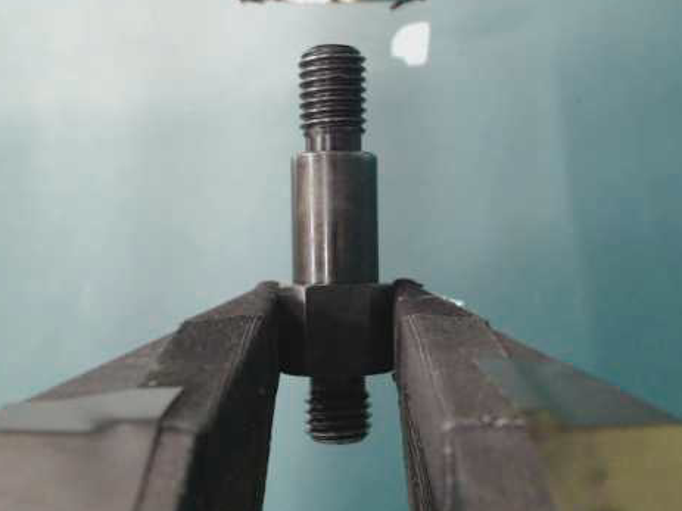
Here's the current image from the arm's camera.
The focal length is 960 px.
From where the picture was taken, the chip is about 29.3 centimeters away.
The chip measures 1.2 centimeters across.
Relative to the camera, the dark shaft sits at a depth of 15.7 centimeters.
